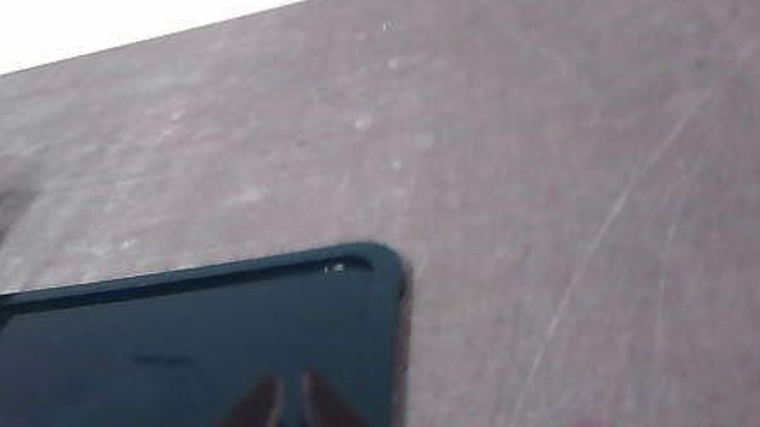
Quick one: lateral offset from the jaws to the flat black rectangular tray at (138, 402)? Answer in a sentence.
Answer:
The horizontal offset in the image from the tool tip to the flat black rectangular tray at (138, 402) is 62mm to the left.
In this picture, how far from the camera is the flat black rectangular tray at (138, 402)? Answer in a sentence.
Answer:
The distance between the lens and the flat black rectangular tray at (138, 402) is 321mm.
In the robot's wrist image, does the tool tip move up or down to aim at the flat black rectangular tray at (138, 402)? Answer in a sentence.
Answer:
From the wrist cam's viewpoint, getting the tool on the flat black rectangular tray at (138, 402) means going down.
